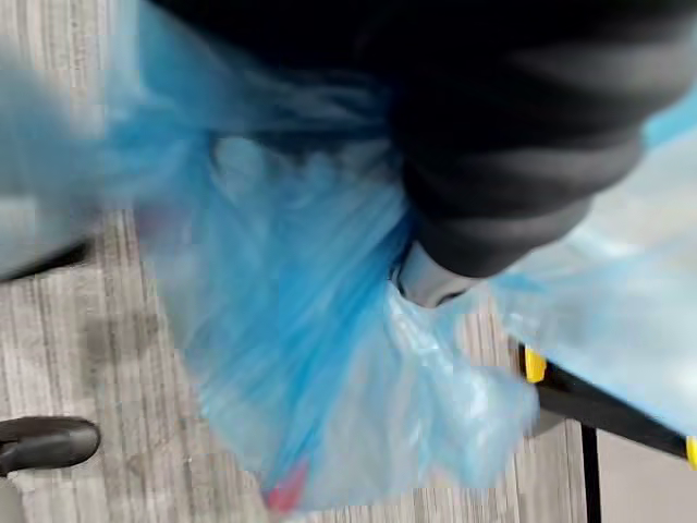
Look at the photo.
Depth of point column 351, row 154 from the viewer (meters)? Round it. It's about 0.09m away.
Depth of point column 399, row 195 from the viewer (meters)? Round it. It's about 0.09m away.
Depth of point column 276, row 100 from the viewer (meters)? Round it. It's about 0.09m away.
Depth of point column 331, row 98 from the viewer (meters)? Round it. It's about 0.08m away.
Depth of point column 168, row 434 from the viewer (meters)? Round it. It's about 0.54m away.
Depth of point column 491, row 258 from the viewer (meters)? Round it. It's about 0.07m away.
